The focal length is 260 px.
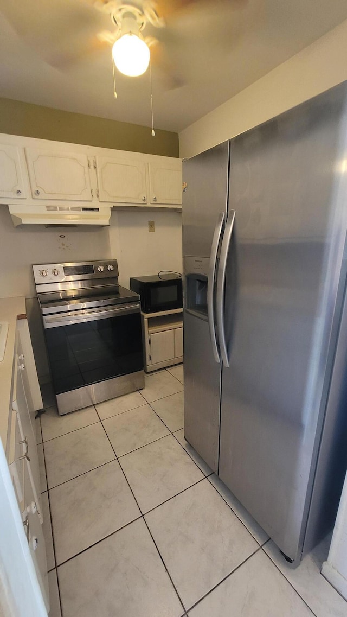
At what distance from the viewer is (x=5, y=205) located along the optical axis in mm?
2092

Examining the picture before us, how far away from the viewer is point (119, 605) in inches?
39.7

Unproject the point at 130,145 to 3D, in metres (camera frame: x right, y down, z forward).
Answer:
(-0.41, -1.58, 2.52)

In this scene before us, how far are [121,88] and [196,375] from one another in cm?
207

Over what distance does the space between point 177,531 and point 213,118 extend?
9.83 feet

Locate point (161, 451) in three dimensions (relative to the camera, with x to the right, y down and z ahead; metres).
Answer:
(-0.08, 0.95, 1.72)

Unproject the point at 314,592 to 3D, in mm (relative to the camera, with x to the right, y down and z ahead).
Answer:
(556, 1116, 1021)

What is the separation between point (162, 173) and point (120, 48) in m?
1.22

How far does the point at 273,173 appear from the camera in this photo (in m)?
0.88

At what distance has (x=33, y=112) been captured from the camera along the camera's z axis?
2.08 metres

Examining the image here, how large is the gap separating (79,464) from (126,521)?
1.63 feet

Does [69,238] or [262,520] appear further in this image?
[69,238]

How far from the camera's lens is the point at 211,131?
7.79ft

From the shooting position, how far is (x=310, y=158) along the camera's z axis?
0.76m

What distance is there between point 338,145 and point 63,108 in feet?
7.65

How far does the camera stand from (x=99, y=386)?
2.17 metres

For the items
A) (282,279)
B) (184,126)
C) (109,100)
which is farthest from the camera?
(184,126)

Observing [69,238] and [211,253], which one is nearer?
[211,253]

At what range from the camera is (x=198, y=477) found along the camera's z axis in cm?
153

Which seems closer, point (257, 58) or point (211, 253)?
point (211, 253)

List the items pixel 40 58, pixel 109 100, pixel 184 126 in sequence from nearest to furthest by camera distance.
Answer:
pixel 40 58
pixel 109 100
pixel 184 126

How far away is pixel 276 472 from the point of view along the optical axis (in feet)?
3.45

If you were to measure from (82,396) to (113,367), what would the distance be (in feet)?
1.09
